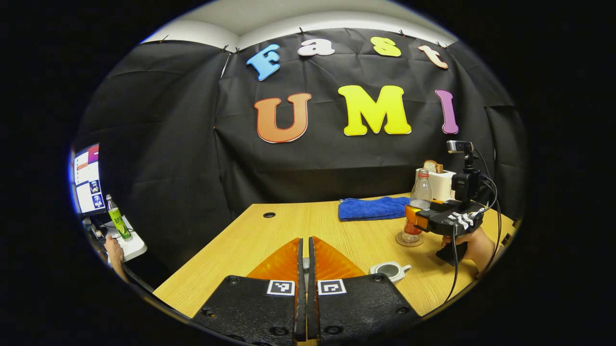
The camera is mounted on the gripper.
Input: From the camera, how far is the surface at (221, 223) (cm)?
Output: 72.0
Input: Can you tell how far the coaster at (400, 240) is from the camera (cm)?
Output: 32.6
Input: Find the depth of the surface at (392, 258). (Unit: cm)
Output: 26.7
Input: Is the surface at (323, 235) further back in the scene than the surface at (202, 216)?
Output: Nope.
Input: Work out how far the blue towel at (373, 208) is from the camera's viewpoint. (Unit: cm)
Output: 51.0
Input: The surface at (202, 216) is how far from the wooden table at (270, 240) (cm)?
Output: 47.4
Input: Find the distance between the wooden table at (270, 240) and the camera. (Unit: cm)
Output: 40.6
